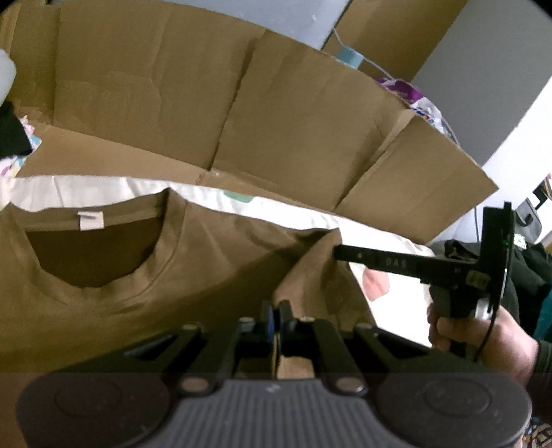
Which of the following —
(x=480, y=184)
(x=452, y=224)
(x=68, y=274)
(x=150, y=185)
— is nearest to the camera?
(x=68, y=274)

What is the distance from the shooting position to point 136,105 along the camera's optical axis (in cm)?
29.3

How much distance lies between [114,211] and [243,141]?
19.1cm

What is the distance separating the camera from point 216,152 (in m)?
0.354

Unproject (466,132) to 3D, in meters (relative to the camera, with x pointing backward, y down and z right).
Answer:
(-0.378, -0.179, 0.357)

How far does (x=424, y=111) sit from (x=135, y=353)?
454 mm

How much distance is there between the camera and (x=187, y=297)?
205mm

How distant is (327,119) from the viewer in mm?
321

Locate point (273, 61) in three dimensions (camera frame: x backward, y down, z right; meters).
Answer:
(-0.266, -0.191, -0.002)

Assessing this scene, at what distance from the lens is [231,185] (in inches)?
14.11

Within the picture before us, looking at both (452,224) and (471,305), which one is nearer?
(471,305)

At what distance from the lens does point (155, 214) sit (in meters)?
0.243

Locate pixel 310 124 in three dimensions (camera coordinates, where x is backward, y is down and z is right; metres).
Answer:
(-0.329, -0.132, 0.046)

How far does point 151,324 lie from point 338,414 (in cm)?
17.7

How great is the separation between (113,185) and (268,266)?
7.65 inches

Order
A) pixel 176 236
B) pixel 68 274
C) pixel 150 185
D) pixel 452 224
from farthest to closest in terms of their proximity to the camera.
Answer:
pixel 452 224 → pixel 150 185 → pixel 176 236 → pixel 68 274

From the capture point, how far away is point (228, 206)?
309 mm

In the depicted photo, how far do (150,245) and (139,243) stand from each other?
11 mm

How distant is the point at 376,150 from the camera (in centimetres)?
34.1

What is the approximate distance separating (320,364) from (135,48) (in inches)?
14.21

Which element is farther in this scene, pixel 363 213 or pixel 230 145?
pixel 363 213

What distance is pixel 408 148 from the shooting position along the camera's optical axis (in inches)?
12.56

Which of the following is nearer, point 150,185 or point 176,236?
point 176,236
